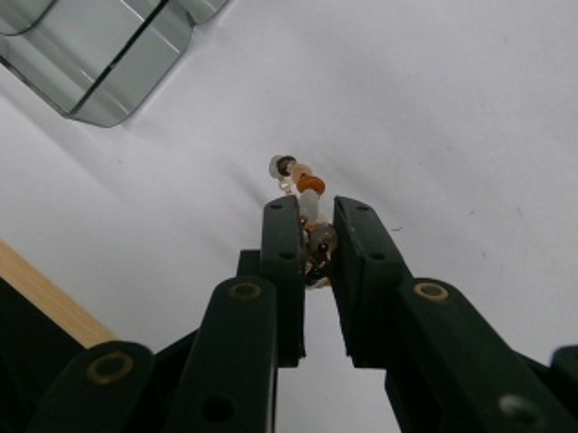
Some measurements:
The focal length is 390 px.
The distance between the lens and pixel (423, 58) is 186 mm.
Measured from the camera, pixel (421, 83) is 187 mm away.
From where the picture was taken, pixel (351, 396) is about 201 mm away.
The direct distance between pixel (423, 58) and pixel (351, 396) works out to 171 mm.
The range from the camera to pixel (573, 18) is 187 mm.
